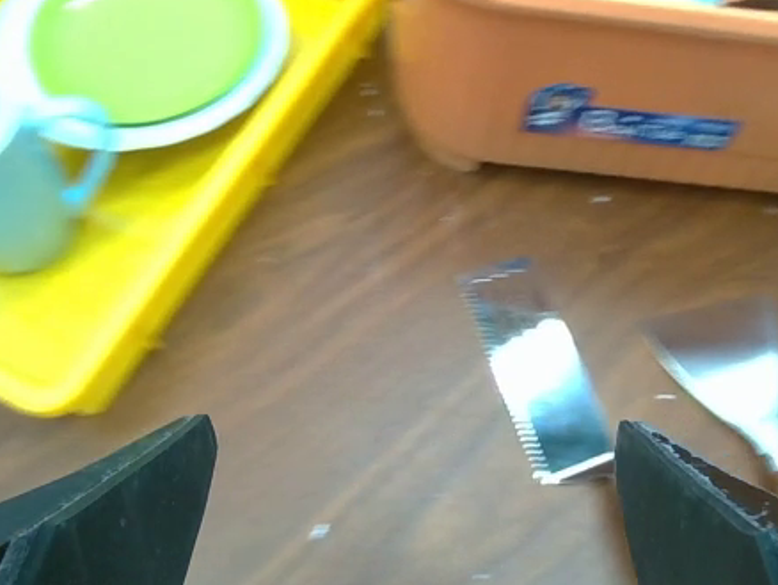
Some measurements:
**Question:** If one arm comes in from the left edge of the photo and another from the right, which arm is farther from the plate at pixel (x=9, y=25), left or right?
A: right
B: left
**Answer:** A: right

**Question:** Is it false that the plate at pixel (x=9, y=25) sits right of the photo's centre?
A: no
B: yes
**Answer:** B: yes

